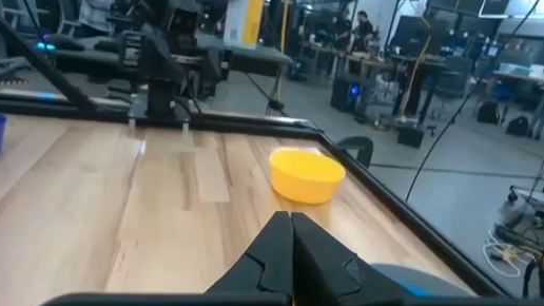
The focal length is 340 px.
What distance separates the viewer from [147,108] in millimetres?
730

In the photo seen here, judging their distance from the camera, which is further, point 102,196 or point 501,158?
point 501,158

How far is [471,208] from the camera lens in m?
2.82

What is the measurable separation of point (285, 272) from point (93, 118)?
0.71 metres

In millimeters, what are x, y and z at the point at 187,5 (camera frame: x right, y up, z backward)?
(-129, 223, -522)

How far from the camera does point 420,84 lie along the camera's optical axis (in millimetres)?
4602

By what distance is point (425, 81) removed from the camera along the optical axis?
15.822 feet

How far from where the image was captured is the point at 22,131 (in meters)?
0.56

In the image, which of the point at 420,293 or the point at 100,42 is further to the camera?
the point at 100,42

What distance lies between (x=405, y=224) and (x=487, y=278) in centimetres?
13.4

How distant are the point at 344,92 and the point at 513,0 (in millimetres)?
2323

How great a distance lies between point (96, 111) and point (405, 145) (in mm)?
4027

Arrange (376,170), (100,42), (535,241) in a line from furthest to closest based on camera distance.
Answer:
(376,170) > (535,241) > (100,42)

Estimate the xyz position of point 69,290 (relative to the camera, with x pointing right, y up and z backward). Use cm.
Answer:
(-17.6, -11.9, -28.4)

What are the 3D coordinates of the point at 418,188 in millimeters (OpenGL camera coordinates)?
(1272, -310, -3009)

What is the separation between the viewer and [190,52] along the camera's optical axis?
54.8cm

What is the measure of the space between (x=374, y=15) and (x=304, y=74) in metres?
1.33

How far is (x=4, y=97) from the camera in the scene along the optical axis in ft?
2.13

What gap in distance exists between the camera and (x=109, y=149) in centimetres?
56.4

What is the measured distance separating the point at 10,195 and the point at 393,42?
194.47 inches

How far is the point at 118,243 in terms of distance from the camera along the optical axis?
0.35 metres

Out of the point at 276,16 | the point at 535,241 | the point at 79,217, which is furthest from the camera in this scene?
the point at 535,241
